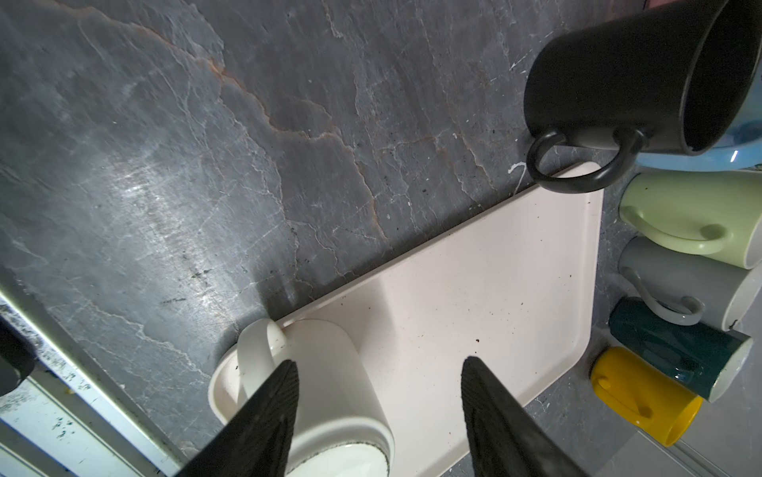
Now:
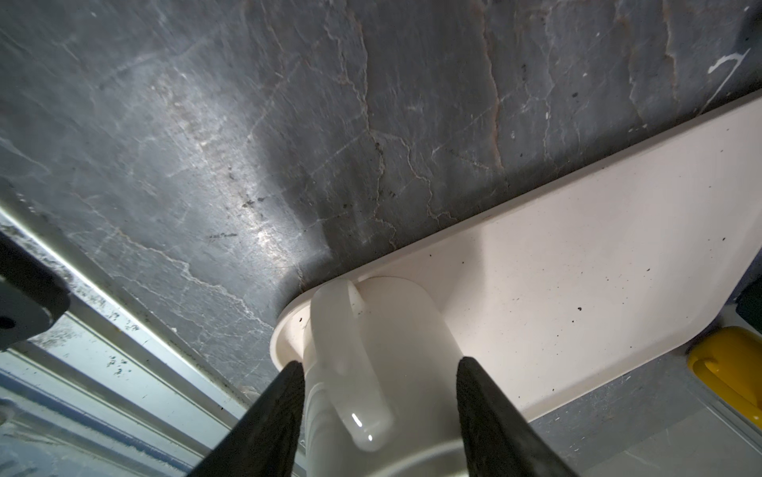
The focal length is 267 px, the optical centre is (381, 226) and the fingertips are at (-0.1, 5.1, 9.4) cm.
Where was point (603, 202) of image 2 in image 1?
[466, 255]
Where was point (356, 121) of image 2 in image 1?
[276, 215]
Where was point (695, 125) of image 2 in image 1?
[513, 200]
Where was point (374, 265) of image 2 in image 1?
[297, 312]
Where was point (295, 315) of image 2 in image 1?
[230, 362]
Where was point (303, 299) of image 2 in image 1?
[236, 345]
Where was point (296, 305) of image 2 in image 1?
[231, 352]
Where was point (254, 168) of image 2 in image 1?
[202, 250]
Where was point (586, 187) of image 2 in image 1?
[449, 246]
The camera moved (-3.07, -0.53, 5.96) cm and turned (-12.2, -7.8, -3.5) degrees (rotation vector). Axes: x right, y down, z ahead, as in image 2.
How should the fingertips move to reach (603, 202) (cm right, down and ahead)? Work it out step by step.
In image 1: (466, 255)
Lens distortion: small
Corrected for the turn = (466, 255) rotated by (12.2, 7.8, 3.5) degrees = (508, 204)
Disparity in x = 508 - 603 = -95 px
Pixels from centre = 508 - 381 = 127 px
Depth = (focal length * move right - pixels from centre * move ahead) / disparity = (267 * (-3.07) - 127 * 5.96) / (-95) = (-819.69 - 756.92) / (-95) = -1576.61 / (-95) = 16.6 cm
Right of the camera = (x - centre x) * depth / focal length = (603 - 381) * 16.6 / 267 = 13.8 cm
Down from the camera = (y - centre y) * depth / focal length = (202 - 226) * 16.6 / 267 = -1.5 cm
From the fingertips = (right, down, depth) - fingertips = (13.8, -1.5, 16.6) - (-0.1, 5.1, 9.4) = (13.9, -6.6, 7.2) cm
Between the fingers? no
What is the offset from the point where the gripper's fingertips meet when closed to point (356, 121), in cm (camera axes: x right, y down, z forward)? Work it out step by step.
In image 1: (276, 215)
Lens distortion: small
Corrected for the turn = (276, 215) rotated by (12.2, 7.8, 3.5) degrees = (316, 153)
Disparity in x = 316 - 356 = -40 px
Pixels from centre = 316 - 381 = -65 px
Depth = (focal length * move right - pixels from centre * move ahead) / disparity = (267 * (-3.07) - (-65) * 5.96) / (-40) = (-819.69 - (-387.4)) / (-40) = -432.29 / (-40) = 10.8 cm
Right of the camera ~ -1.0 cm
Down from the camera ~ -4.0 cm
From the fingertips = (right, down, depth) - fingertips = (-1.0, -4.0, 10.8) - (-0.1, 5.1, 9.4) = (-0.9, -9.1, 1.4) cm
Between the fingers? no
